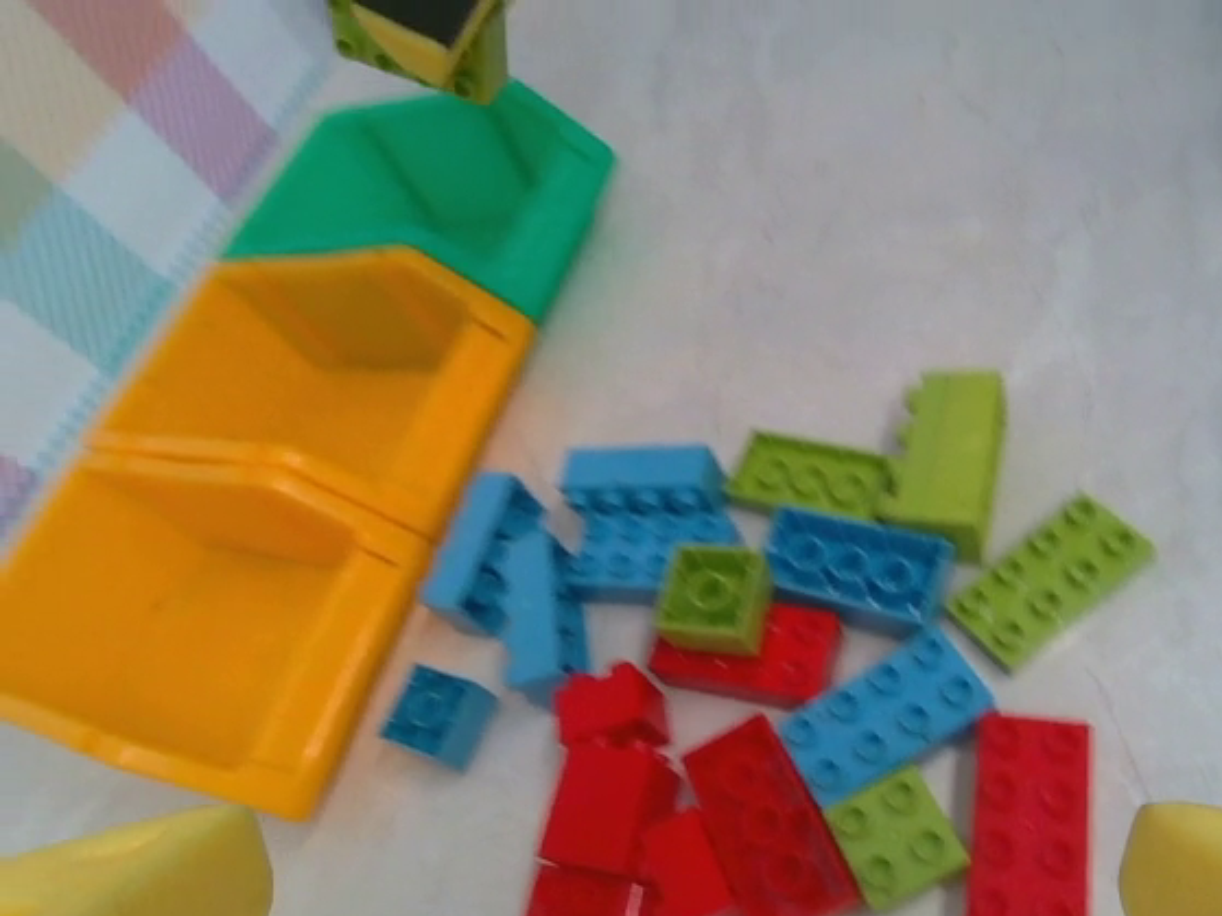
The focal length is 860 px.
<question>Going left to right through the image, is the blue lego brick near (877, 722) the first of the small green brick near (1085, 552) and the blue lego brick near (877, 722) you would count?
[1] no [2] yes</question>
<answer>[2] yes</answer>
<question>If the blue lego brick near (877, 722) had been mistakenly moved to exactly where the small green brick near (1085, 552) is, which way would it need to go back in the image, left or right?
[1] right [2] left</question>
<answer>[2] left</answer>
